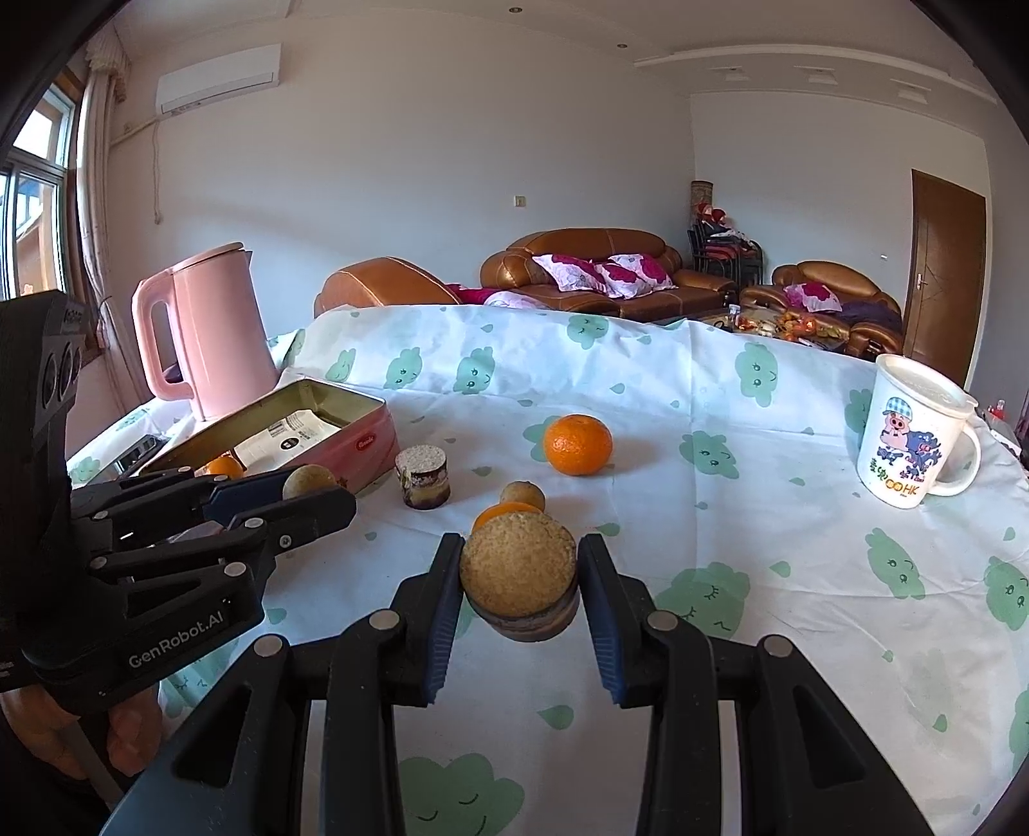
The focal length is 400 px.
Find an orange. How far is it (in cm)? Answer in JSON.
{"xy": [577, 442], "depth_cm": 25.4}
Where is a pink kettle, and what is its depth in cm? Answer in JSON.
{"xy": [223, 352], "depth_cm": 37.9}
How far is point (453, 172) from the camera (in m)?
2.180
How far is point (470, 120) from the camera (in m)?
2.050
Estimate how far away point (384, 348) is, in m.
0.449
